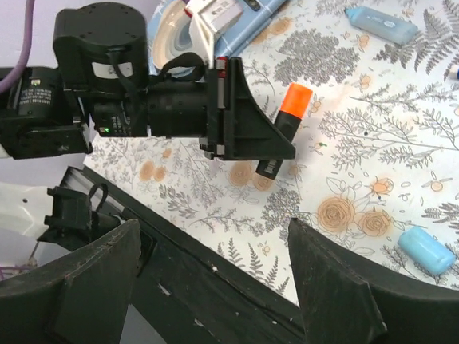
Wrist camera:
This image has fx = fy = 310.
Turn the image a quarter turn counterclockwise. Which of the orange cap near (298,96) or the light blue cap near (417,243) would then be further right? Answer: the light blue cap
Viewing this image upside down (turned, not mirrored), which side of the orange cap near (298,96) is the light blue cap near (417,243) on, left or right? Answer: left
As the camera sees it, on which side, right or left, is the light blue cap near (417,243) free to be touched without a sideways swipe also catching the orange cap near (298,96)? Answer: right
